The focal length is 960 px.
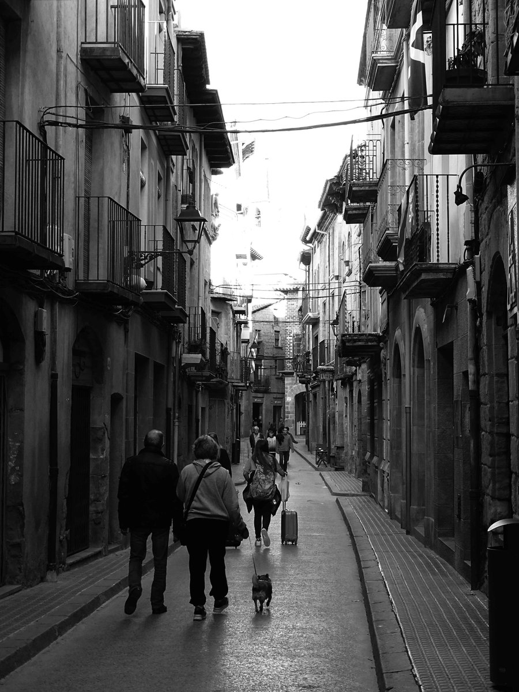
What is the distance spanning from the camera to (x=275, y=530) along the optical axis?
56.3ft

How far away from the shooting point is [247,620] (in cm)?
907

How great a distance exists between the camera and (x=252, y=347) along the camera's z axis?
255 ft

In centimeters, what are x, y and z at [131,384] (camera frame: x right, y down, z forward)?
(-215, 65, 1617)

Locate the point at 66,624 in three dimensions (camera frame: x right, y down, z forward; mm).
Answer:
(-1721, 2483, 8578)

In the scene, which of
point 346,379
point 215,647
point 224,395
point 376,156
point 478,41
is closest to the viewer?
point 215,647

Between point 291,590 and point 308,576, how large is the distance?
3.67 ft

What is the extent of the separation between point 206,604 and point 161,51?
1347 cm

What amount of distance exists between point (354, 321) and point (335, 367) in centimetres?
1040

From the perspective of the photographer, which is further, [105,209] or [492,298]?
[105,209]

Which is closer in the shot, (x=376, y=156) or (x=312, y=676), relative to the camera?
(x=312, y=676)

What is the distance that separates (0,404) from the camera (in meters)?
10.2

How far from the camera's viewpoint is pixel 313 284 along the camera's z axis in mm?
57375

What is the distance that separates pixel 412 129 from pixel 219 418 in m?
26.5

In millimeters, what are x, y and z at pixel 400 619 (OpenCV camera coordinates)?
(1257, 2434, 8570)

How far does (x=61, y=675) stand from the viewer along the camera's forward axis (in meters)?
7.05

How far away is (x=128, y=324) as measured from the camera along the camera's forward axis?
15.6 meters

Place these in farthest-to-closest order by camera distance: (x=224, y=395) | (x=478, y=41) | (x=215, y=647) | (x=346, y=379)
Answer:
1. (x=224, y=395)
2. (x=346, y=379)
3. (x=478, y=41)
4. (x=215, y=647)

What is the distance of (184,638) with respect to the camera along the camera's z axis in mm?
8242

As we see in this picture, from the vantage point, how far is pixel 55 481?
11.2 m

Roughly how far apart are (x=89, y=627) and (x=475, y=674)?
373 cm

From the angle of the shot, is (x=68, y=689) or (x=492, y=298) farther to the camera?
(x=492, y=298)

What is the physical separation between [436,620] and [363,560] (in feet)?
12.5
